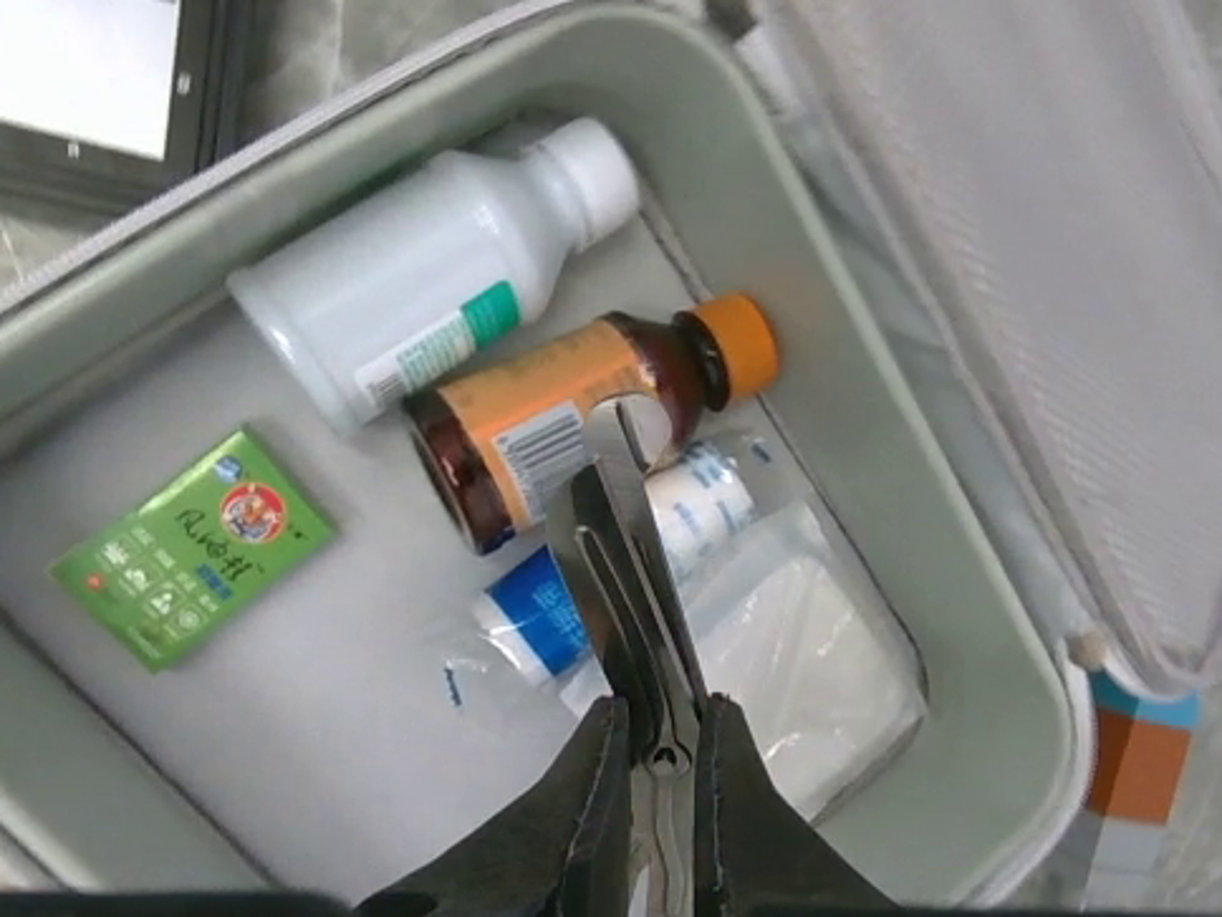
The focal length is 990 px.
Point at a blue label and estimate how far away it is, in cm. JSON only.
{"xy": [536, 602], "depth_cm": 26.7}
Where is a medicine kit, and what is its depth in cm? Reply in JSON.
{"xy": [983, 210], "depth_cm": 24.3}
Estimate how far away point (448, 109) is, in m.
0.212
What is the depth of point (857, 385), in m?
0.261
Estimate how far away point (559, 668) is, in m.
0.275
